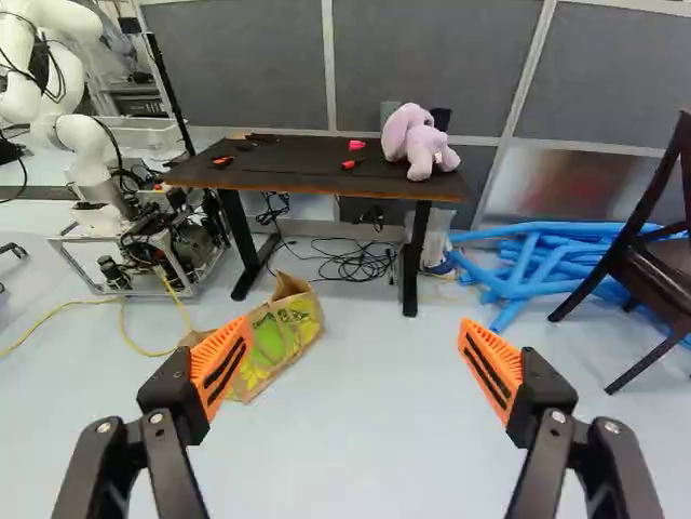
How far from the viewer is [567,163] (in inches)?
50.44

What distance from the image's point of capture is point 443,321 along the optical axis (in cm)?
122.7

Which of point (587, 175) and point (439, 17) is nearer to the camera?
point (439, 17)

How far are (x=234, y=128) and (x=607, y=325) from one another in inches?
82.71

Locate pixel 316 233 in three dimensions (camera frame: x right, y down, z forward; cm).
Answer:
(-25.8, -24.6, 172.9)

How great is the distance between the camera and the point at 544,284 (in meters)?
1.16

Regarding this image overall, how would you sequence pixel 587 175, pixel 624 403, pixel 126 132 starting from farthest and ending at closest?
pixel 587 175, pixel 126 132, pixel 624 403

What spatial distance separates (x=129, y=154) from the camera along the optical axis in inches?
44.20

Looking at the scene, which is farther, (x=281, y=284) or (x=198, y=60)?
(x=198, y=60)

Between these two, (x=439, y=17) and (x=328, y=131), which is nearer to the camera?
(x=439, y=17)

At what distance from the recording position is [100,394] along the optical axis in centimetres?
96.0

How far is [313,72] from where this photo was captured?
1.16m

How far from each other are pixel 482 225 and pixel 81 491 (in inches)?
68.41

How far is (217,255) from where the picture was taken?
1.49 m

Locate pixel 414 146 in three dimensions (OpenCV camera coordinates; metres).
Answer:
(0.199, -0.418, 0.875)

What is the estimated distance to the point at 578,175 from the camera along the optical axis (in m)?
1.31

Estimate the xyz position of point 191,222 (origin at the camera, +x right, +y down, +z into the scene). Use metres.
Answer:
(-0.844, -0.245, 1.324)

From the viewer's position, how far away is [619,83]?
1.03 metres

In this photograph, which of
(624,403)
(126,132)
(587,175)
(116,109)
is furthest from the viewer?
(116,109)

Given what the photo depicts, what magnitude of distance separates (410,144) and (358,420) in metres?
0.98

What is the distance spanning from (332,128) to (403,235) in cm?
74.1

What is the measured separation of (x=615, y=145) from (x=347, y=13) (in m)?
1.35

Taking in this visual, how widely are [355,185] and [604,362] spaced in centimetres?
126.0
